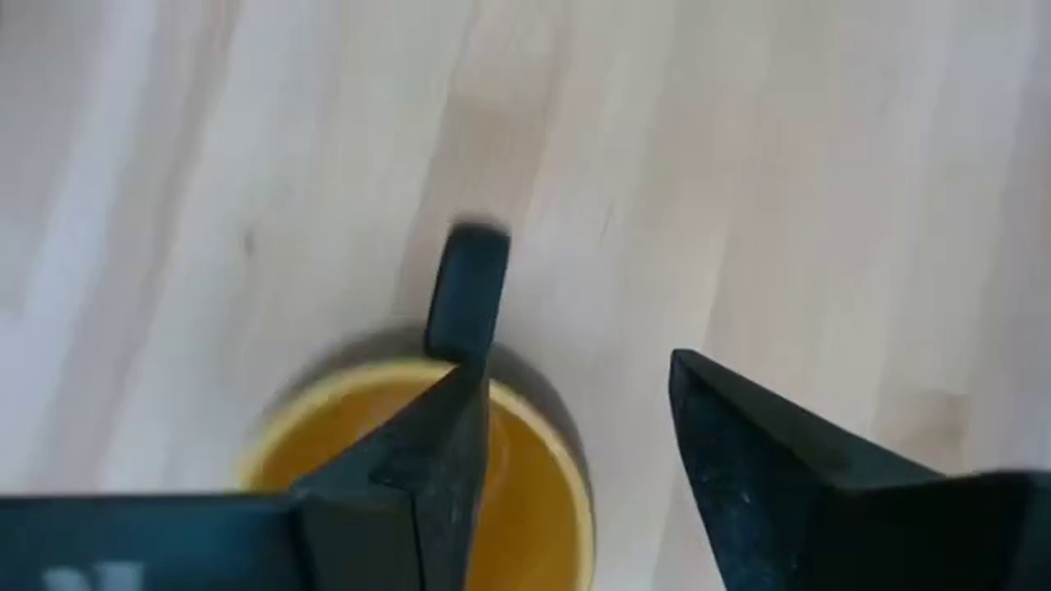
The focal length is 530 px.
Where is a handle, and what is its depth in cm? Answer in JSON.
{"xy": [468, 286], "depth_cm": 22.3}
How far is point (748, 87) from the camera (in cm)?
25.4
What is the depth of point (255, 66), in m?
0.224
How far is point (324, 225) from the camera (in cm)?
22.5
